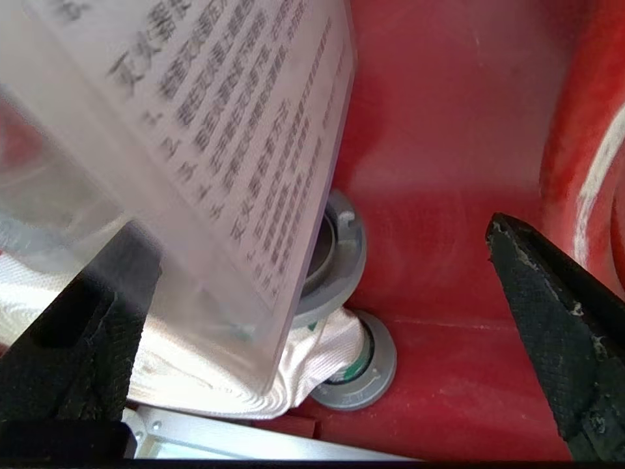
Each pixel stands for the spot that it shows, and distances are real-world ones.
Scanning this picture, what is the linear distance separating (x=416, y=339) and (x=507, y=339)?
94 millimetres

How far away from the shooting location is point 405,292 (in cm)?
43.2

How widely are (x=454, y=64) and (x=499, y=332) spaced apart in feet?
1.139

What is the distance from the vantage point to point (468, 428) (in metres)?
0.425

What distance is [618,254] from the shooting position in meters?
0.150

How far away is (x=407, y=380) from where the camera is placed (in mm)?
463

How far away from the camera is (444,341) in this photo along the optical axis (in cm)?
47.3

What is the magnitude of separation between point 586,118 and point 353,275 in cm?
15.9

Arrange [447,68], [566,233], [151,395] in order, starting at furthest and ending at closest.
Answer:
[151,395], [447,68], [566,233]

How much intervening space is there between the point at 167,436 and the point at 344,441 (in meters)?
0.181

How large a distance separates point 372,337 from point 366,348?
2.0 centimetres

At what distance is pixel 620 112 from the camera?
0.099 m

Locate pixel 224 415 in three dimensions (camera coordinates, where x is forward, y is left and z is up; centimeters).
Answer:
(41.9, 8.9, -18.1)

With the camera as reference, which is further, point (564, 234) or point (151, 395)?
point (151, 395)

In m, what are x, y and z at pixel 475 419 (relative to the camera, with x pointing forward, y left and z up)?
(0.427, -0.162, -0.185)

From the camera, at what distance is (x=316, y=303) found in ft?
0.780

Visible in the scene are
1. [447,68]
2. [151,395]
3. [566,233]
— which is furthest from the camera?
[151,395]

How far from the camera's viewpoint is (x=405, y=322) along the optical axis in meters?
0.492

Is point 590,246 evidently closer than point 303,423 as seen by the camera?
Yes

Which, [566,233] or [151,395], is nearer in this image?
[566,233]

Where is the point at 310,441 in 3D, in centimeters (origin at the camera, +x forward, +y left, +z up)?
(40.1, 0.3, -19.7)

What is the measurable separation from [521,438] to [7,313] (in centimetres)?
43.8

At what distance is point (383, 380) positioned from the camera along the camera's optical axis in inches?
17.42
